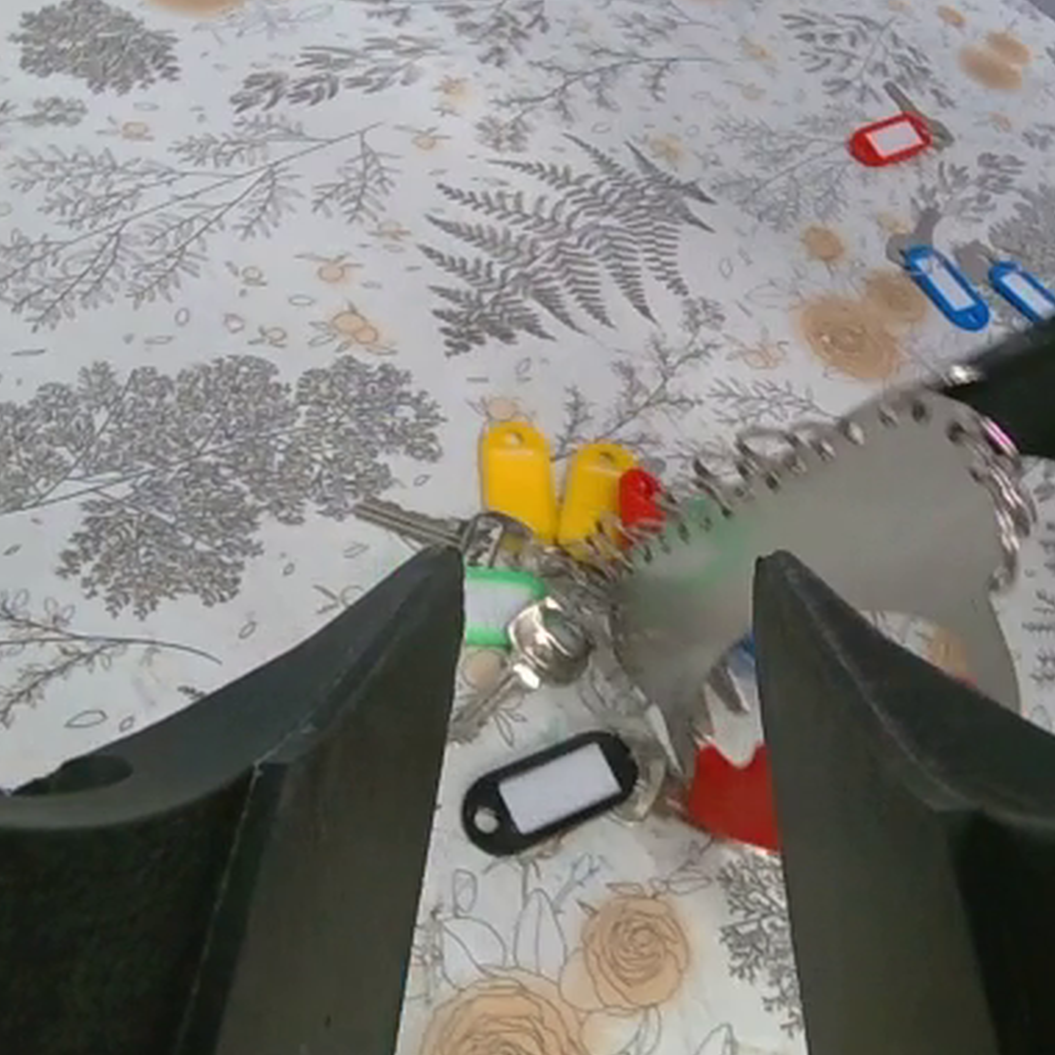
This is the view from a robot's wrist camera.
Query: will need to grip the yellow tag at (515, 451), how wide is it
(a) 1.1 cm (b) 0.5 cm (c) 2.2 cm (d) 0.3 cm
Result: c
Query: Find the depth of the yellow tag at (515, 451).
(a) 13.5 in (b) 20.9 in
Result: a
